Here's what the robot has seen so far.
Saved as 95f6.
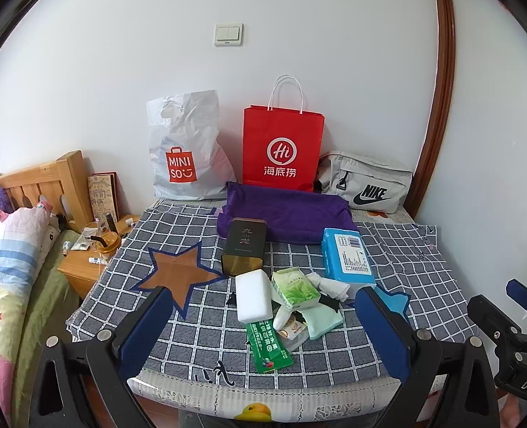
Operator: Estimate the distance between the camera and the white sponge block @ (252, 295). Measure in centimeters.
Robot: 32.1
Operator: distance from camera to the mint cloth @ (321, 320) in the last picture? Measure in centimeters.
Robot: 31.9
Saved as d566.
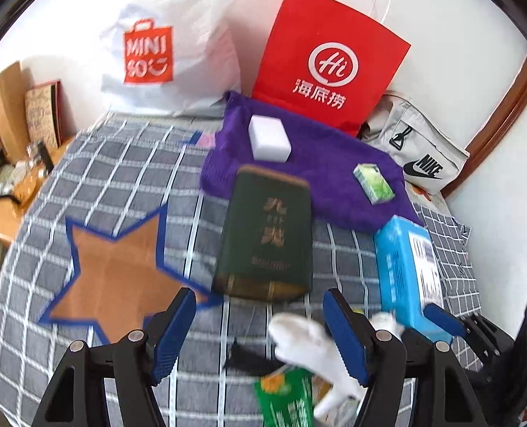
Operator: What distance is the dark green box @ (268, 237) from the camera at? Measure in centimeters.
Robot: 17.8
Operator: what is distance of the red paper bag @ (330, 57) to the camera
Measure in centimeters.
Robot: 28.7
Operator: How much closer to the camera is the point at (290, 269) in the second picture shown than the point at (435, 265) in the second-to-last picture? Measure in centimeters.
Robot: 29.9
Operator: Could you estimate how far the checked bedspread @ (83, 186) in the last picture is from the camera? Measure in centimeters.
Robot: 21.1
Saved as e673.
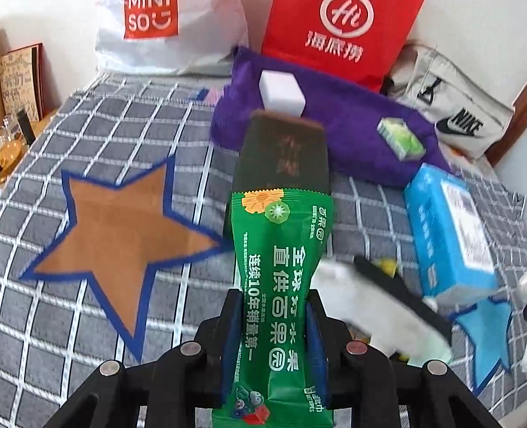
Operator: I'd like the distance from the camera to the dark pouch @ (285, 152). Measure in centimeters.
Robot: 22.2
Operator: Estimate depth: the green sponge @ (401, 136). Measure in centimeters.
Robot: 36.4
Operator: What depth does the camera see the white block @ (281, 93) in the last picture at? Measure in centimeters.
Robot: 33.7
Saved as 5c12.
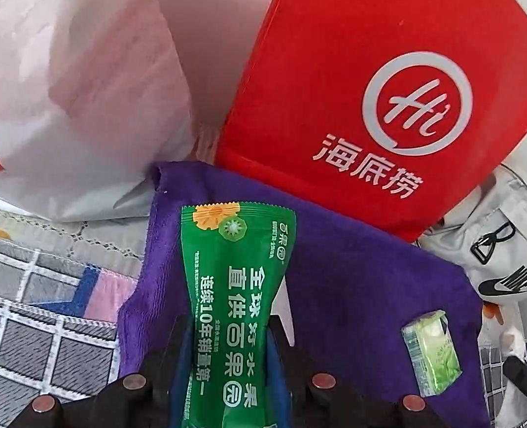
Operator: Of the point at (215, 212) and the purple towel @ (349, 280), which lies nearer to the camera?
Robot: point at (215, 212)
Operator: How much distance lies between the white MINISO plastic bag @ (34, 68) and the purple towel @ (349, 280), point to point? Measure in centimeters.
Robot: 27.1
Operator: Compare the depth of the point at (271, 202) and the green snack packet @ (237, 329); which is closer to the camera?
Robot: green snack packet @ (237, 329)
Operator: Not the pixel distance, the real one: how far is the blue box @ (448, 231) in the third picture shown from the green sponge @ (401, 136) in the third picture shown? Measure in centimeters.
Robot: 19.3
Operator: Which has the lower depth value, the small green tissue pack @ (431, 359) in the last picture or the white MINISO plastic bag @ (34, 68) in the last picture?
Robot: white MINISO plastic bag
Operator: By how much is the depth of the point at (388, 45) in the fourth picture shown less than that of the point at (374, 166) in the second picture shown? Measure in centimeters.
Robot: 22.1
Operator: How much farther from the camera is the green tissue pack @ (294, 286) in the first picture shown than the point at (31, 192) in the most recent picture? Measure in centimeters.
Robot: 17.3
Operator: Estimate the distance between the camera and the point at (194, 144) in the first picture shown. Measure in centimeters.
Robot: 51.5
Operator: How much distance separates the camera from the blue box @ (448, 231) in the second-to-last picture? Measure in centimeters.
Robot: 22.9
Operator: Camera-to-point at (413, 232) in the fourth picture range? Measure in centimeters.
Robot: 28.5
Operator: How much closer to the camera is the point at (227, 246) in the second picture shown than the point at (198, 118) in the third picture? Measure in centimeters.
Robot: 15.1
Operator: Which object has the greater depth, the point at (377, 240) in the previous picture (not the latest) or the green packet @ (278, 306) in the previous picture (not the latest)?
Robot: point at (377, 240) in the previous picture (not the latest)
